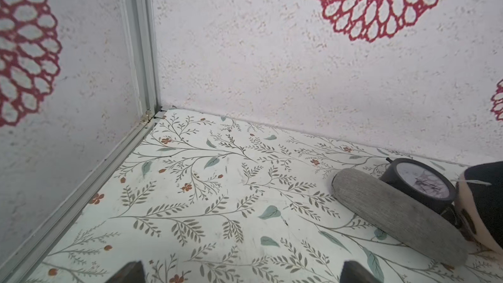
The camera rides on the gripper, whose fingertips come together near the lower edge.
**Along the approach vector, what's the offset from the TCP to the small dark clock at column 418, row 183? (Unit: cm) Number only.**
19.9

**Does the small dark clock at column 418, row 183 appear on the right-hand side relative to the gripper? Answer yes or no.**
yes

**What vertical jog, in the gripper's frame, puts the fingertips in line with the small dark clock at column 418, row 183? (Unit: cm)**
9.2 down

